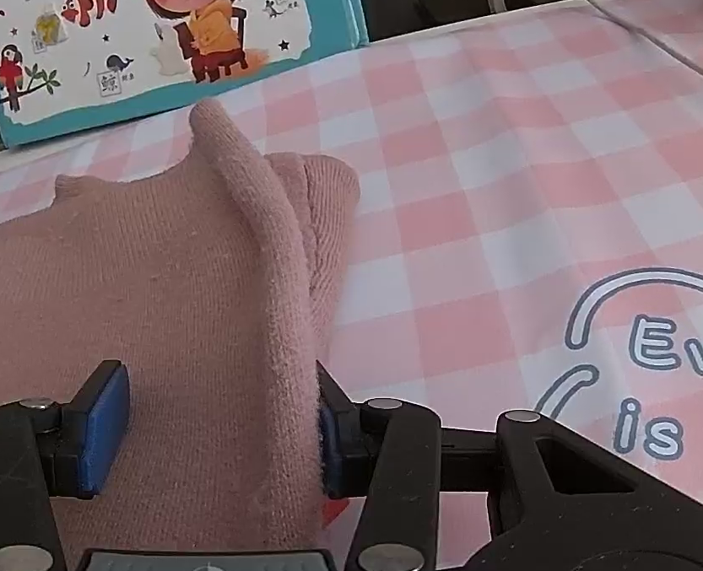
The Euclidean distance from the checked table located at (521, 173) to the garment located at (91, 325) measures 6.1 in.
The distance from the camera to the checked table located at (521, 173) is 8.8 in.
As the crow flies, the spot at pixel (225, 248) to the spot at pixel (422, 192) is 3.2 in.
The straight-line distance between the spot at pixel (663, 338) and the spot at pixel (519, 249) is 2.2 in.
